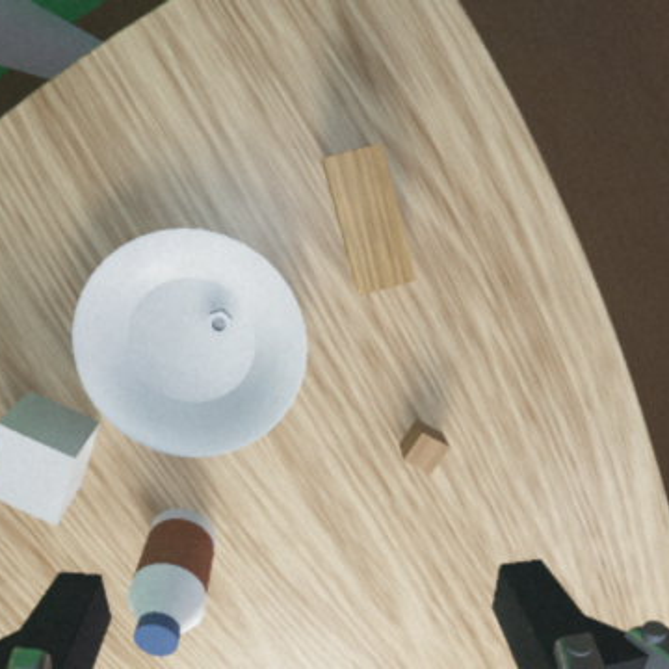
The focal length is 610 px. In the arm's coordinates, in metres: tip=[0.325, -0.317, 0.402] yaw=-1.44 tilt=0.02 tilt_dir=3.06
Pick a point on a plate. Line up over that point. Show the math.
Plate: at (173, 350)
Where the gripper would land: (295, 283)
Offset right in the picture ≈ -0.087 m
Offset up in the picture ≈ -0.045 m
Picture right, in the arm's axes = (cos(yaw), sin(yaw)) = (cos(-1.44), sin(-1.44)) = (0.130, -0.991)
Picture up, in the arm's axes = (-sin(yaw), cos(yaw)) = (0.991, 0.130)
Move = offset right × picture right + offset up × picture up = -0.087 × (0.130, -0.991) + (-0.045) × (0.991, 0.130) = (-0.056, 0.080) m
Goal = tip + move = (0.325, -0.317) + (-0.056, 0.080) = (0.269, -0.237) m
Length of the move = √((-0.056)² + 0.080²) = 0.098 m
Lined up to begin with (within 0.02 m)? 0.098 ≥ 0.02, so no
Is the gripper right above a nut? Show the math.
Nut: at (220, 314)
Where the gripper would land: (295, 283)
Offset right in the picture ≈ -0.052 m
Offset up in the picture ≈ -0.017 m
Picture right, in the arm's axes = (cos(yaw), sin(yaw)) = (cos(-1.44), sin(-1.44)) = (0.130, -0.991)
Picture up, in the arm's axes = (-sin(yaw), cos(yaw)) = (0.991, 0.130)
Move = offset right × picture right + offset up × picture up = -0.052 × (0.130, -0.991) + (-0.017) × (0.991, 0.130) = (-0.024, 0.049) m
Goal = tip + move = (0.325, -0.317) + (-0.024, 0.049) = (0.301, -0.268) m
Length of the move = √((-0.024)² + 0.049²) = 0.055 m
Lined up (within 0.02 m)? 0.055 ≥ 0.02, so no
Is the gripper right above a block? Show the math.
Block: at (368, 218)
Where the gripper would land: (295, 283)
Offset right in the picture ≈ 0.045 m
Offset up in the picture ≈ 0.048 m
Picture right, in the arm's axes = (cos(yaw), sin(yaw)) = (cos(-1.44), sin(-1.44)) = (0.130, -0.991)
Picture up, in the arm's axes = (-sin(yaw), cos(yaw)) = (0.991, 0.130)
Move = offset right × picture right + offset up × picture up = 0.045 × (0.130, -0.991) + 0.048 × (0.991, 0.130) = (0.053, -0.038) m
Goal = tip + move = (0.325, -0.317) + (0.053, -0.038) = (0.378, -0.355) m
Length of the move = √(0.053² + (-0.038)²) = 0.065 m
Lined up (within 0.02 m)? 0.065 ≥ 0.02, so no
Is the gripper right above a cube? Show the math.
Cube: at (424, 446)
Where the gripper would land: (295, 283)
Offset right in the picture ≈ 0.089 m
Offset up in the picture ≈ -0.115 m
Picture right, in the arm's axes = (cos(yaw), sin(yaw)) = (cos(-1.44), sin(-1.44)) = (0.130, -0.991)
Picture up, in the arm's axes = (-sin(yaw), cos(yaw)) = (0.991, 0.130)
Move = offset right × picture right + offset up × picture up = 0.089 × (0.130, -0.991) + (-0.115) × (0.991, 0.130) = (-0.102, -0.103) m
Goal = tip + move = (0.325, -0.317) + (-0.102, -0.103) = (0.223, -0.420) m
Length of the move = √((-0.102)² + (-0.103)²) = 0.145 m
Lined up (within 0.02 m)? 0.145 ≥ 0.02, so no
